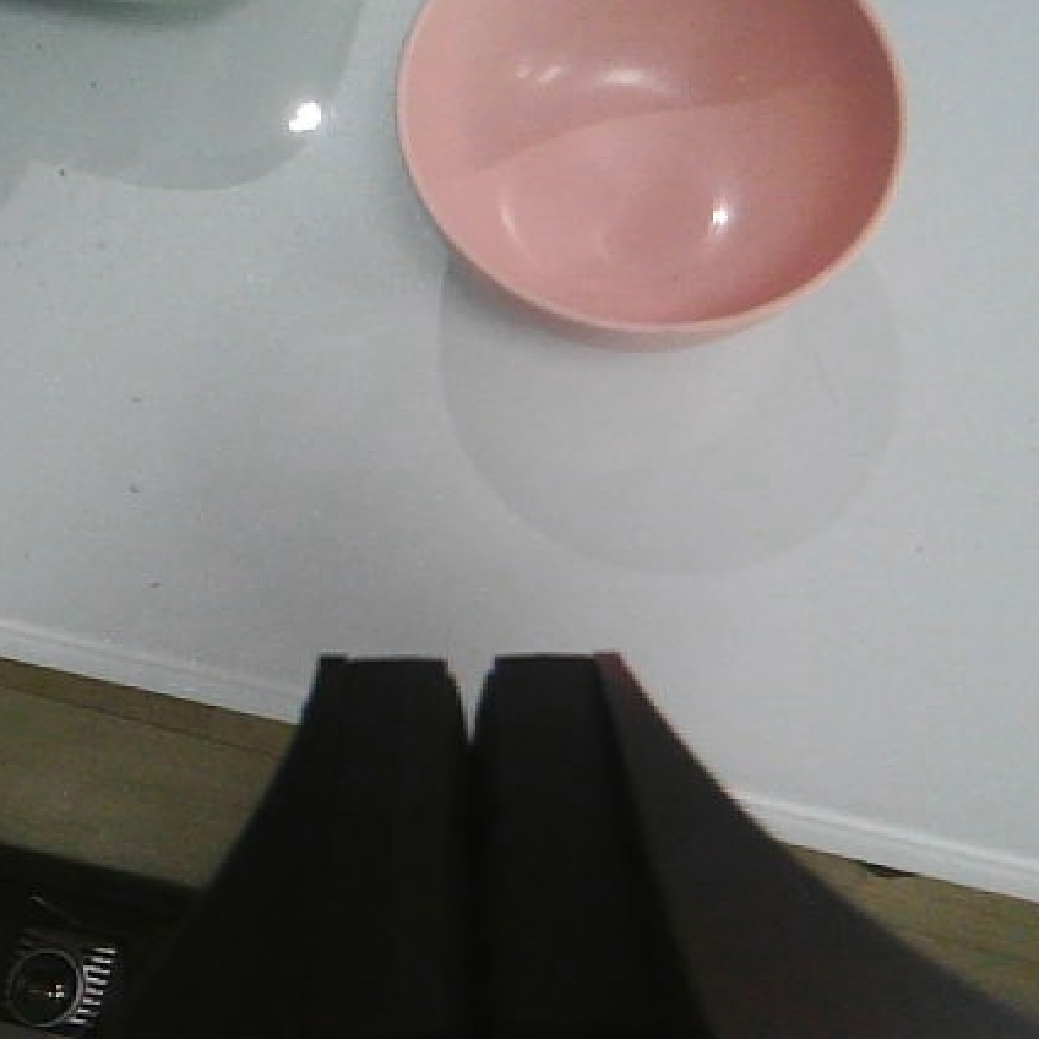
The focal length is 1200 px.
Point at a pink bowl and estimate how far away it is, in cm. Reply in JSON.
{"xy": [653, 96], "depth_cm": 37.0}
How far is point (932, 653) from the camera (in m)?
0.334
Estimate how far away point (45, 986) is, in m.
0.924
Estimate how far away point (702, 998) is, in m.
0.066
